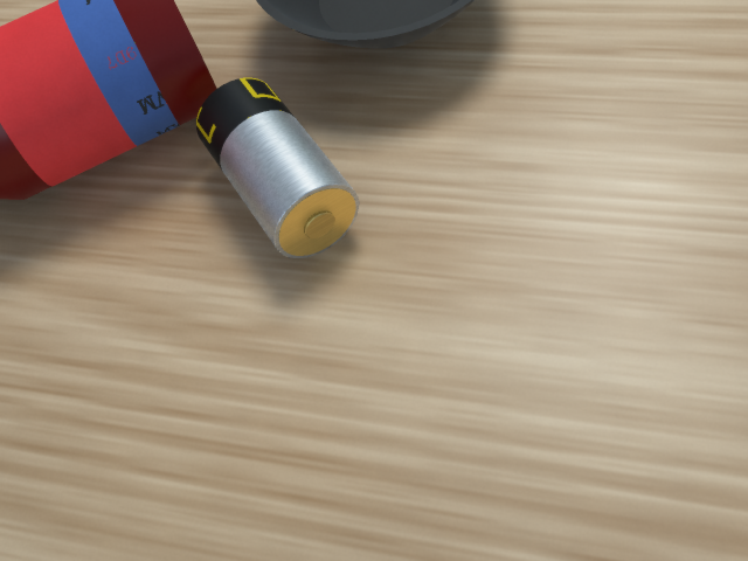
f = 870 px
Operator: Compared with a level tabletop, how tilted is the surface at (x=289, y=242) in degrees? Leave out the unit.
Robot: 90
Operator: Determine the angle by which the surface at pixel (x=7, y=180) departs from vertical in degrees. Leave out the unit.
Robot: 3
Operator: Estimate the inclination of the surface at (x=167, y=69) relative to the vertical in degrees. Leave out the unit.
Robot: 23
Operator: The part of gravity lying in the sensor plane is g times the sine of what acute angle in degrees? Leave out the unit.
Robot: 33
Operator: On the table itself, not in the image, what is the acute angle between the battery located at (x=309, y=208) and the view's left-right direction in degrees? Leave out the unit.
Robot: 58
